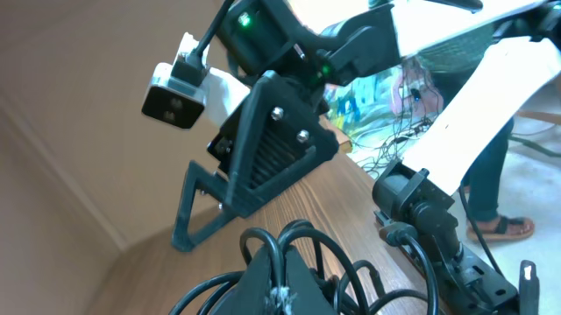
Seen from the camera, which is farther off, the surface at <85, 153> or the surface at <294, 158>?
The surface at <85, 153>
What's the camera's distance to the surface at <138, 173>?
878 mm
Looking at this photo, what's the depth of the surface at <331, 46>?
269 mm
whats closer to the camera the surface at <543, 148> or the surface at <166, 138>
The surface at <166, 138>
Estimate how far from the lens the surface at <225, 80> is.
223 mm
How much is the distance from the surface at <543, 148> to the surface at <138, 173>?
2191 mm
